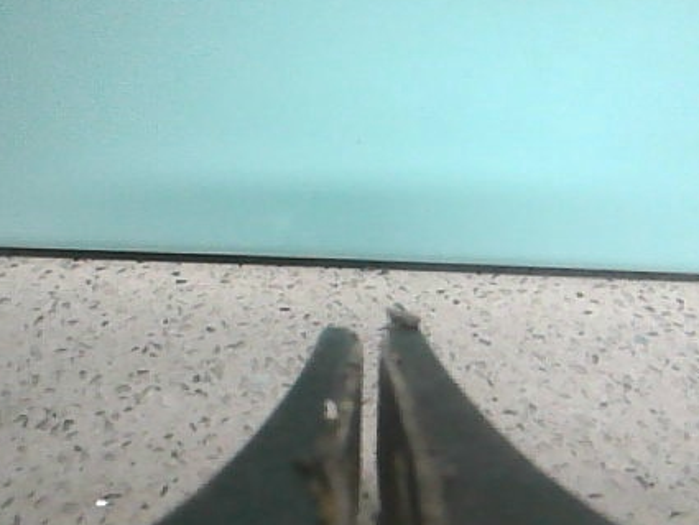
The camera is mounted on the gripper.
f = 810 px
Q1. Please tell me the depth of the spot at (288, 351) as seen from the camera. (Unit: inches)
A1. Approximately 7.2 inches.

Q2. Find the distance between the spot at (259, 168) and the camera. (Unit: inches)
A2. Approximately 7.0 inches.

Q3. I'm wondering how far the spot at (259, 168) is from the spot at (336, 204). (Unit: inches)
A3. Approximately 0.8 inches.

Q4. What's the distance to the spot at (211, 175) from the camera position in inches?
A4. Approximately 7.1 inches.

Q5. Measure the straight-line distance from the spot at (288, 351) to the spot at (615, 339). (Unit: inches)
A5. Approximately 3.0 inches.

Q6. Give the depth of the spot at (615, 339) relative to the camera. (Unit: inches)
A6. Approximately 7.5 inches.

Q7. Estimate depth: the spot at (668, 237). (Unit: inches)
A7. Approximately 7.6 inches.

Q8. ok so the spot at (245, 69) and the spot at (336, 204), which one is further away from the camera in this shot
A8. The spot at (336, 204).

